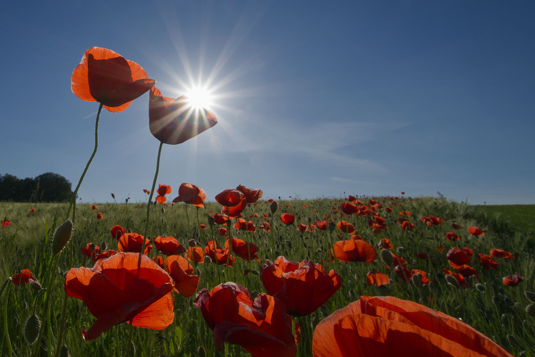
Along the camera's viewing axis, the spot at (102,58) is 24.3 cm out.
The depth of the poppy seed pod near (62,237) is 20.0 cm.
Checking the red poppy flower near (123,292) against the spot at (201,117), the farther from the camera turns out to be the spot at (201,117).
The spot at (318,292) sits 22.5 cm from the camera.
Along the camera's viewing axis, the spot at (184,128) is 25.4 cm out.
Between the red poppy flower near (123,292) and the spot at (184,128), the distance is 13.2 cm.
